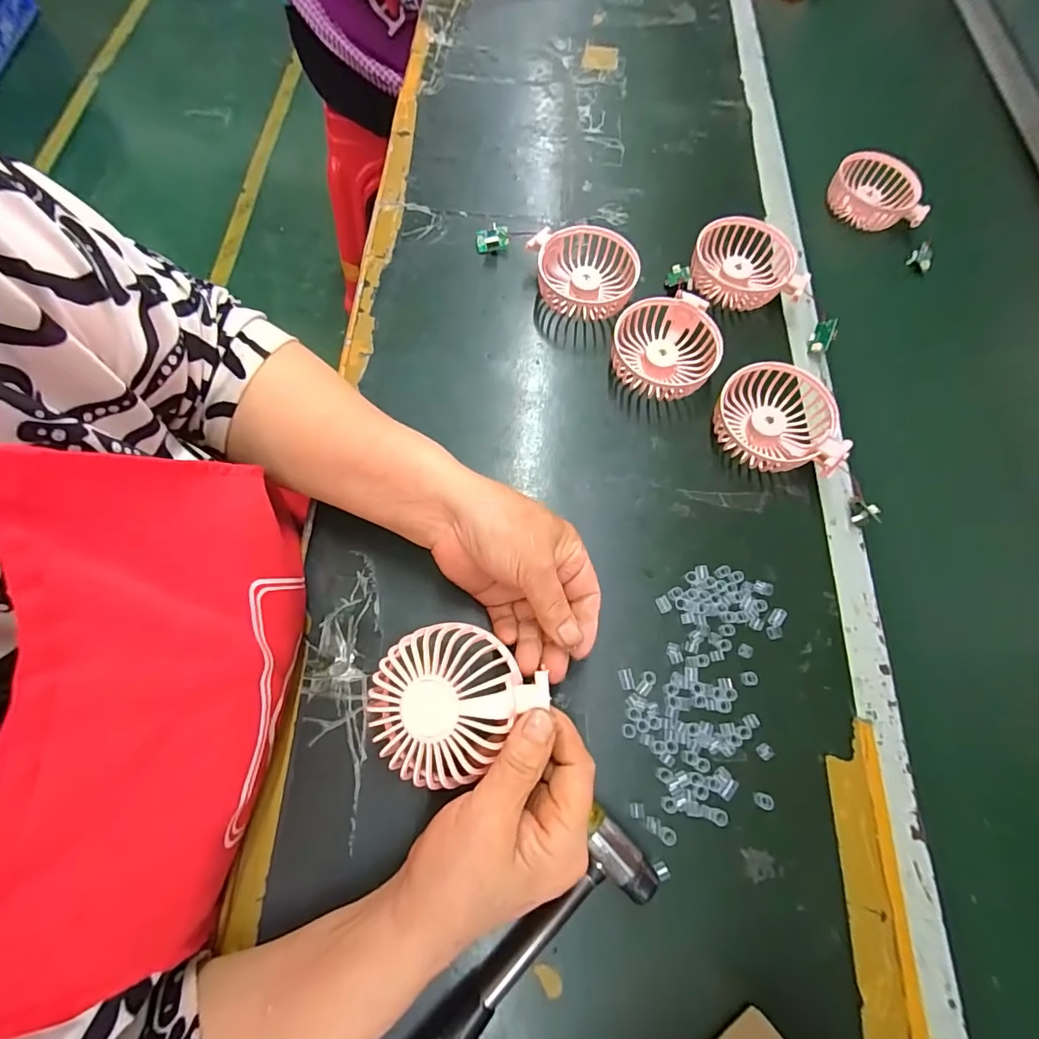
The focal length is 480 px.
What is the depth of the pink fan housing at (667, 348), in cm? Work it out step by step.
Edge pixels: (610, 349), (723, 349)
Real size ≈ 9.9 cm
Size in pixels = 723 - 610 = 113 px
Depth = focal length × real size / size in pixels = 480 × 9.9 / 113 = 42.1 cm
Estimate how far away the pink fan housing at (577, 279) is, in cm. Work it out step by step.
Edge pixels: (537, 272), (640, 272)
Real size ≈ 9.5 cm
Size in pixels = 640 - 537 = 103 px
Depth = focal length × real size / size in pixels = 480 × 9.5 / 103 = 44.3 cm
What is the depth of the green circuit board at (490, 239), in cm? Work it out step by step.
Edge pixels: (476, 239), (508, 239)
Real size ≈ 3.2 cm
Size in pixels = 508 - 476 = 32 px
Depth = focal length × real size / size in pixels = 480 × 3.2 / 32 = 48.0 cm
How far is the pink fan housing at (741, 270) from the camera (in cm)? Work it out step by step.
Edge pixels: (691, 277), (808, 277)
Real size ≈ 11.1 cm
Size in pixels = 808 - 691 = 117 px
Depth = focal length × real size / size in pixels = 480 × 11.1 / 117 = 45.5 cm
